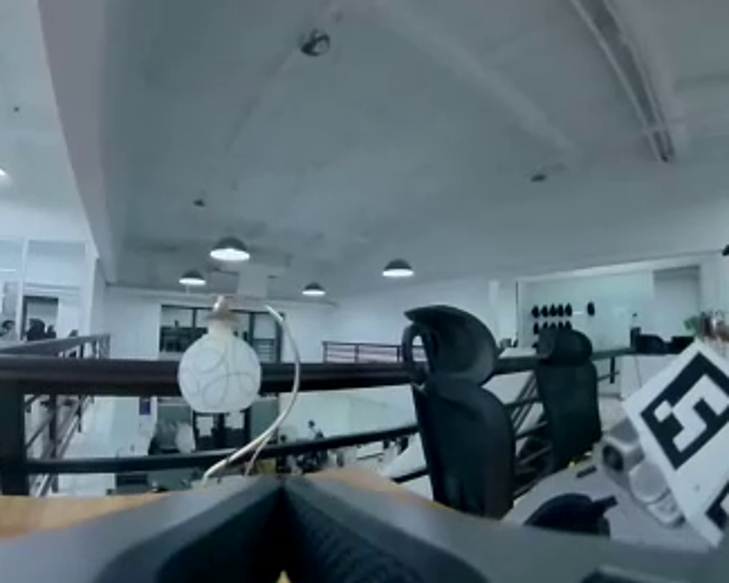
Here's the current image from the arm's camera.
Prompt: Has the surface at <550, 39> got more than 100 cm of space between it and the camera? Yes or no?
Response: Yes.

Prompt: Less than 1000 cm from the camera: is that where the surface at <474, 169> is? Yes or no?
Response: Yes.

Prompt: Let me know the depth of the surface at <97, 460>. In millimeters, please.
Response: About 545 mm.

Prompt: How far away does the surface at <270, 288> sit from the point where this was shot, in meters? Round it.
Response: About 6.69 m.

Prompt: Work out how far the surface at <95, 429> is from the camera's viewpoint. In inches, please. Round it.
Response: About 89 in.

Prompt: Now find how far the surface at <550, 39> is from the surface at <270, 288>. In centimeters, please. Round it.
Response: About 590 cm.

